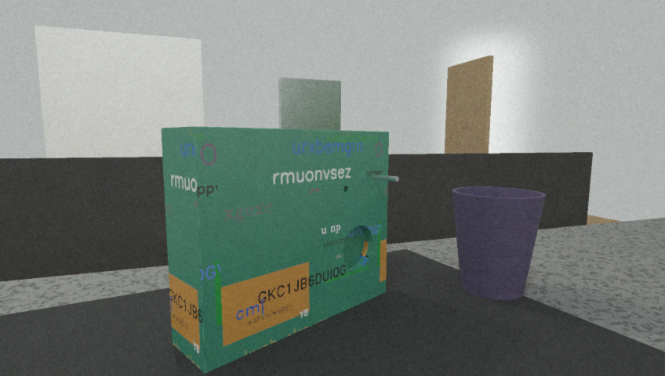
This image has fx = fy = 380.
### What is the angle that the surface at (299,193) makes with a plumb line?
0°.

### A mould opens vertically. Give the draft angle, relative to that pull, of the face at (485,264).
7°.

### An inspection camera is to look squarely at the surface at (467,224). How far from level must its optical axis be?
7°.

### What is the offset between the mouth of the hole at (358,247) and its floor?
0.4 inches.

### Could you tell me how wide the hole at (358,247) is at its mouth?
1.7 inches.

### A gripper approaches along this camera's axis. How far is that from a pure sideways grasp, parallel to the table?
7°.

